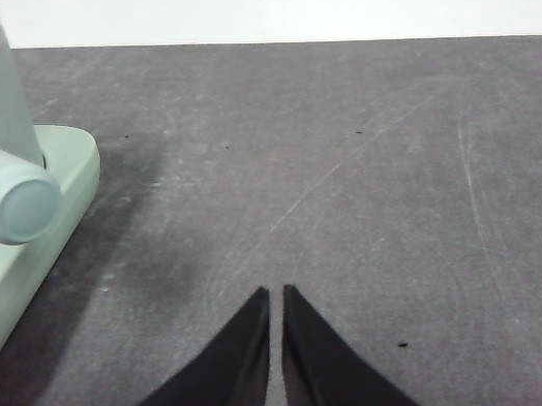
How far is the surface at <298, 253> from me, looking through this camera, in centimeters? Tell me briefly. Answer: The camera sees the surface at <298, 253> at a depth of 30.8 cm.
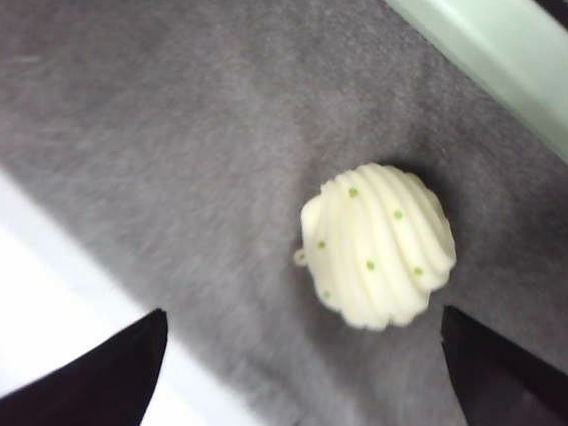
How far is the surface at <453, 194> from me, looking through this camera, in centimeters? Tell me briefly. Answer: The camera sees the surface at <453, 194> at a depth of 17.4 cm.
